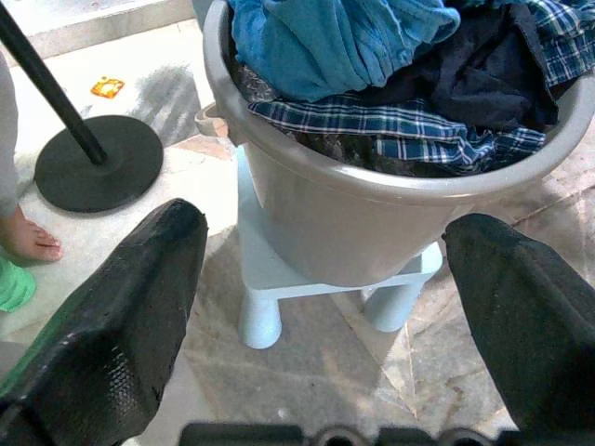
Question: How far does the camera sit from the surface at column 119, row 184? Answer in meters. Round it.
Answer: 0.90

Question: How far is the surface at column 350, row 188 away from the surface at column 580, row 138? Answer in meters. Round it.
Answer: 0.18

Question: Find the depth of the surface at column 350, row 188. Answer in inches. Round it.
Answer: 9

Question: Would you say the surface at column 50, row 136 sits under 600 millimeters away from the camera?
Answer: No.

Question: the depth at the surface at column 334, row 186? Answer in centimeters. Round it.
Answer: 24

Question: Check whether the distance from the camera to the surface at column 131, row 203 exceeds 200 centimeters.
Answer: No.

